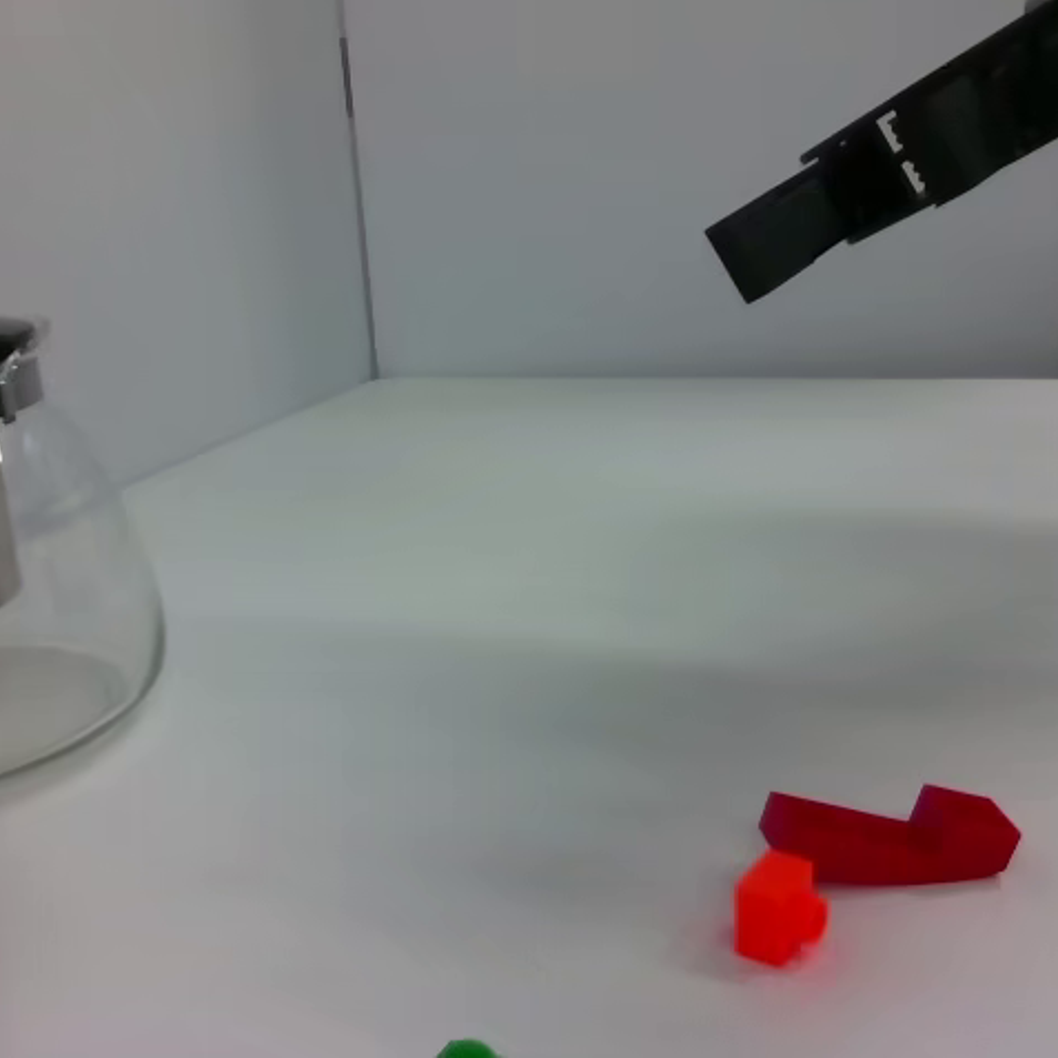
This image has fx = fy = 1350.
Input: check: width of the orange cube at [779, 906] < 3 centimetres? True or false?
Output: True.
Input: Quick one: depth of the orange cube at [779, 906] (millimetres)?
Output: 258 millimetres.
